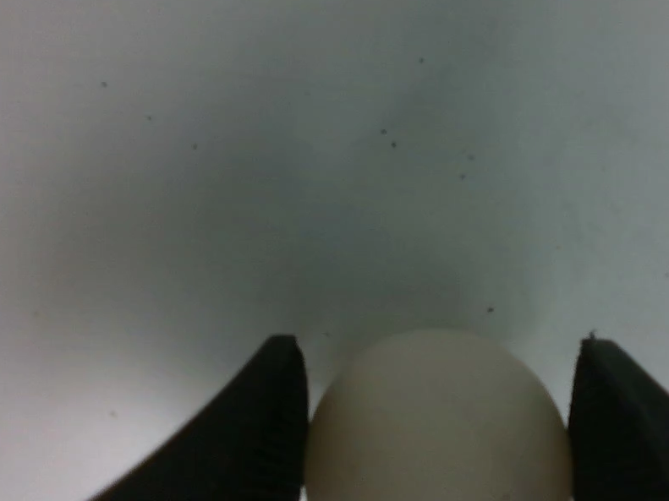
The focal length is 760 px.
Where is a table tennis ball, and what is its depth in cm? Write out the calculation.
Position in the image: (438, 427)
Opposite edges: (315, 415), (558, 415)
Apparent span = 558 - 315 = 243 px
Physical span: about 3.6 cm
Depth = focal length * physical span / apparent span = 760 * 3.6 / 243 = 11.3 cm
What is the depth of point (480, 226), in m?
0.133
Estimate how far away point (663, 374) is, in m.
0.139
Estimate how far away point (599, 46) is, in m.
0.134
